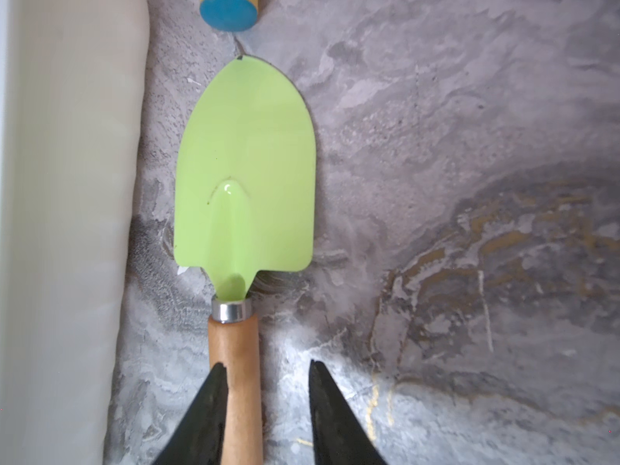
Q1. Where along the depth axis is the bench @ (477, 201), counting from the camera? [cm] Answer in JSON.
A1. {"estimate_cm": 10.3}

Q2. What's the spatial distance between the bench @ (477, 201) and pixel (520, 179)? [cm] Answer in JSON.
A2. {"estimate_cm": 1.3}

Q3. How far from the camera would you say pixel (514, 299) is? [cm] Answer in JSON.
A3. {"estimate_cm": 10.2}

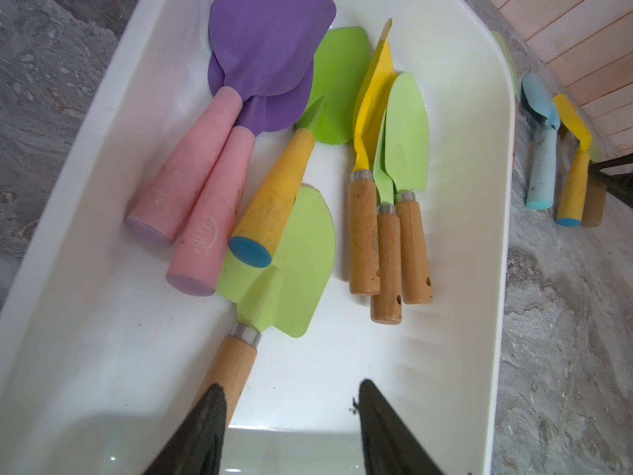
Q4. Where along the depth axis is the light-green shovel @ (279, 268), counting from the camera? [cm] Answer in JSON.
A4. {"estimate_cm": 16.7}

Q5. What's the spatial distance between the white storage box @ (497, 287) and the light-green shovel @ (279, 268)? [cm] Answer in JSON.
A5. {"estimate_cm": 15.0}

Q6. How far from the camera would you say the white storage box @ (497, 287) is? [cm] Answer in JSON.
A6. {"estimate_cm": 19.5}

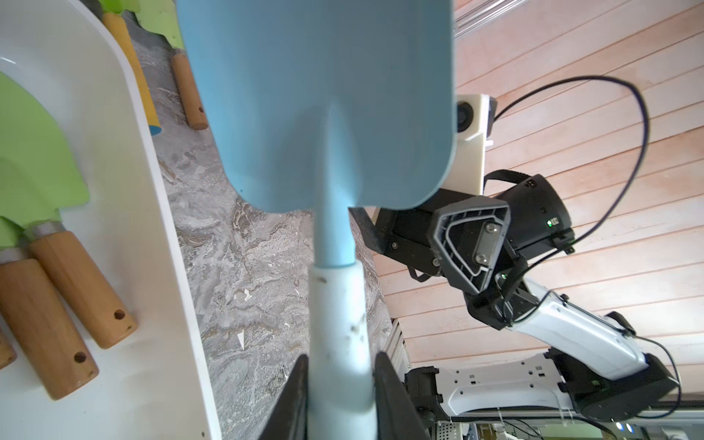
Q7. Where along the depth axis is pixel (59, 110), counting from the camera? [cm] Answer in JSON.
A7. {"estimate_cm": 18.7}

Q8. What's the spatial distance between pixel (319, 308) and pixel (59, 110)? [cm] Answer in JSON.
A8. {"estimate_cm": 26.1}

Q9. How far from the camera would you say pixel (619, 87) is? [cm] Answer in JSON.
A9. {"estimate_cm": 57.2}

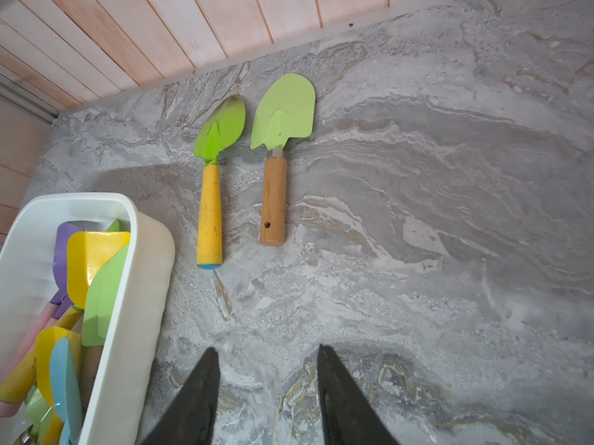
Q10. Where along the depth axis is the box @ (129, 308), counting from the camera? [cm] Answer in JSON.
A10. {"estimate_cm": 19.8}

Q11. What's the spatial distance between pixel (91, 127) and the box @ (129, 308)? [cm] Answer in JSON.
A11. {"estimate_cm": 39.4}

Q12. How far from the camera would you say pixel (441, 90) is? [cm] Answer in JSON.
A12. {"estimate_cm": 22.7}

